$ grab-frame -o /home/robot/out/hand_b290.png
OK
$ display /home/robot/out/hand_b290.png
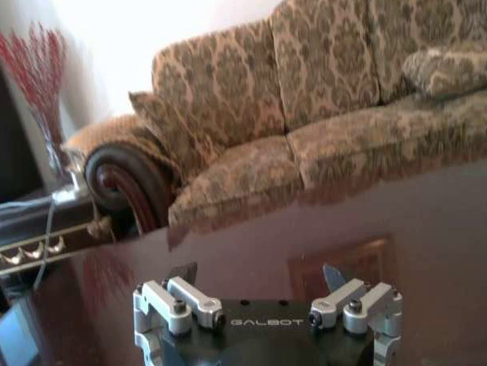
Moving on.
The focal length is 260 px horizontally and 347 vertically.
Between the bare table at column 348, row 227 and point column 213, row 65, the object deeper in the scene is point column 213, row 65.
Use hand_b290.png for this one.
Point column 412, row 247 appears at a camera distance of 0.362 m.
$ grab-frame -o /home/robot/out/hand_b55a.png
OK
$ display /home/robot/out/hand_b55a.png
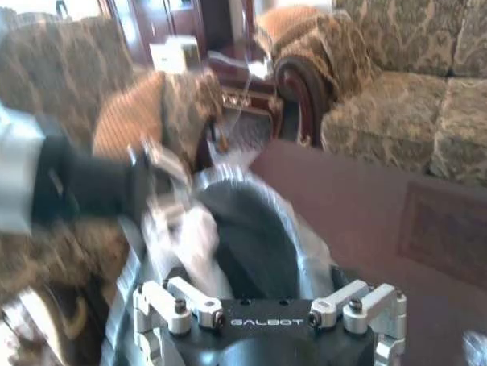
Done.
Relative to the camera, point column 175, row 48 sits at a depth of 2.224 m.
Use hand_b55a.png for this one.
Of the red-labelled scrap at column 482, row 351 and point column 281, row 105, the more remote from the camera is point column 281, row 105.
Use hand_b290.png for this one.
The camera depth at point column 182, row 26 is 1.795 m.
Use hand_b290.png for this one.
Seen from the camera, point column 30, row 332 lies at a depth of 0.431 m.
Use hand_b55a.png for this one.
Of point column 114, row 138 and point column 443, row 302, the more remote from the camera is point column 114, row 138.
